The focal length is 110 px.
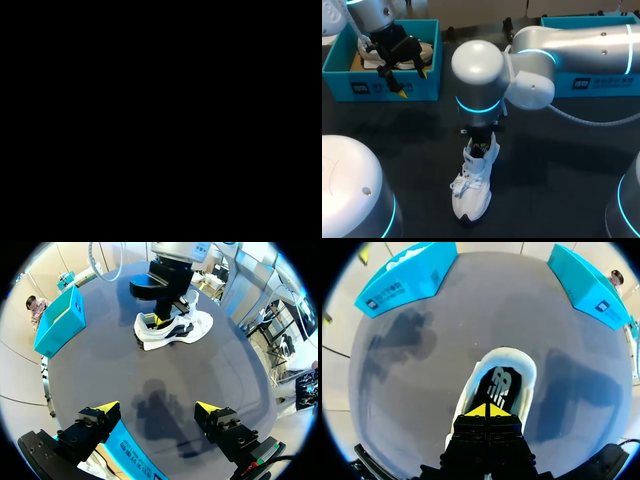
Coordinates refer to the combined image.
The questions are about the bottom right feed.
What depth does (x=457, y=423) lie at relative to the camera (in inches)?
2.73

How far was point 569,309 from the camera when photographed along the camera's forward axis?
21.4cm

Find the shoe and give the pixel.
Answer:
[520, 369]

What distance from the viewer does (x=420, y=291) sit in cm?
21.6

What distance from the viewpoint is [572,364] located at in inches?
7.19

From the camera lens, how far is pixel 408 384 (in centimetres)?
19.6

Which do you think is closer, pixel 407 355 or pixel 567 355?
pixel 567 355

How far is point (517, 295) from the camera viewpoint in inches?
8.88

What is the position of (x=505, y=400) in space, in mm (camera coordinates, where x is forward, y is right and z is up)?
(138, 33, -53)

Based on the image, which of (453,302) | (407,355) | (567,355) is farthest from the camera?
(453,302)

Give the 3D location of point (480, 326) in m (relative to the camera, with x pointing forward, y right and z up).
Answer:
(0.211, -0.001, 0.068)

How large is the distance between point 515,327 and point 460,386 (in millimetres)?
155

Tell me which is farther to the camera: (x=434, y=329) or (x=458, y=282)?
(x=458, y=282)

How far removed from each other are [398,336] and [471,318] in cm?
20.1

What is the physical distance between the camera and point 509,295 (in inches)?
8.92

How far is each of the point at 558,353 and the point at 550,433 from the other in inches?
6.83

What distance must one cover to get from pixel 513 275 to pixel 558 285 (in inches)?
6.52

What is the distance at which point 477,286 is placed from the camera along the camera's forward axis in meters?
0.24
